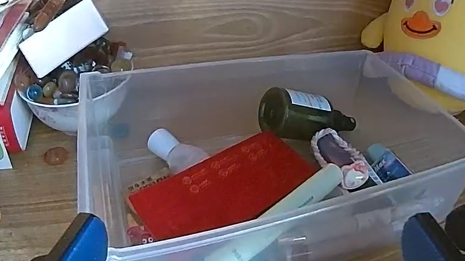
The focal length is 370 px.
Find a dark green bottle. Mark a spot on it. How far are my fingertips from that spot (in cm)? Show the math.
Where the fingertips would meet: at (254, 209), depth ≈ 13.1 cm
Dark green bottle: at (290, 113), depth ≈ 28.7 cm
Ahead = object depth - fingertip depth = 28.7 - 13.1 = 15.6 cm
Right of the fingertips ≈ 2.7 cm
Down from the fingertips ≈ -3.4 cm
Straight-line distance = √(ahead² + right² + down²) = √(15.6² + 2.7² + (-3.4)²) = 16.2 cm
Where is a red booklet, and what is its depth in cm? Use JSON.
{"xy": [240, 182], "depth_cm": 24.0}
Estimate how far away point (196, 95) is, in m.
0.293
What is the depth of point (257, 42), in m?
0.413
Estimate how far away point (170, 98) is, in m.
0.287
